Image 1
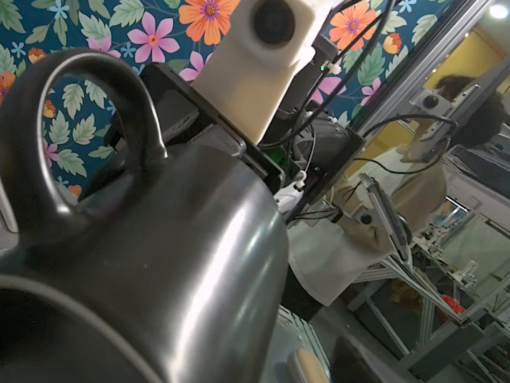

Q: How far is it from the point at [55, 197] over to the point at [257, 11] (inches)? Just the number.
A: 4.9
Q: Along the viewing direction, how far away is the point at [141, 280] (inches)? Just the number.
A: 2.9
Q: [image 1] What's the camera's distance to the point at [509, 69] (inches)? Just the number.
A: 27.1
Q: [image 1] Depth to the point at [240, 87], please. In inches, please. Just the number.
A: 7.7
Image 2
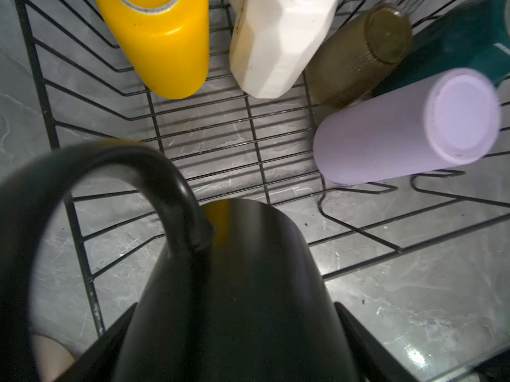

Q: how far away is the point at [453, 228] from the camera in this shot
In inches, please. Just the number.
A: 13.9
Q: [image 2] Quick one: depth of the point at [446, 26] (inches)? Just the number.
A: 8.2
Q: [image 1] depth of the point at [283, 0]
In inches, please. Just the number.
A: 6.1
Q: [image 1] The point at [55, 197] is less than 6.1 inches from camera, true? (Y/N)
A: Y
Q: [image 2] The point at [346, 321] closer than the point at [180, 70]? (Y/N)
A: Y
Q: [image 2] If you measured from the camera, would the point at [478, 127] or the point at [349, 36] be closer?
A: point at [478, 127]
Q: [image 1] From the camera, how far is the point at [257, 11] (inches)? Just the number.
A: 6.4
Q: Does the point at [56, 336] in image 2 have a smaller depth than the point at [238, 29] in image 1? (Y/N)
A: N
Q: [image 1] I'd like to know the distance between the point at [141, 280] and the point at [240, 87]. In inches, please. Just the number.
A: 5.6
